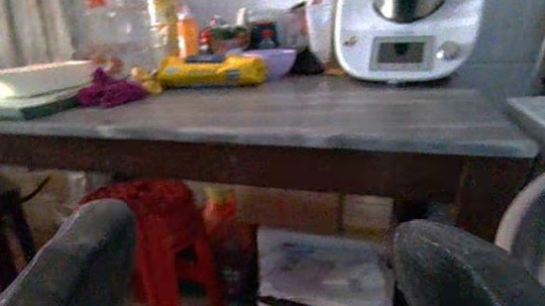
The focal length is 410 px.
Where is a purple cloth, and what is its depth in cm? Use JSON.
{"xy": [110, 90], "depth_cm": 81.7}
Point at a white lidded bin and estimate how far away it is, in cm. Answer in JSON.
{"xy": [322, 303], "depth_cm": 93.2}
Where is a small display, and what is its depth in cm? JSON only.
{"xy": [401, 53], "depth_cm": 83.8}
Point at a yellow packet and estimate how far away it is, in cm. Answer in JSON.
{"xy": [210, 70], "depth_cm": 91.2}
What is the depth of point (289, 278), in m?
0.998
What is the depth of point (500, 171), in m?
0.510
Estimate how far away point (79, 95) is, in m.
0.818
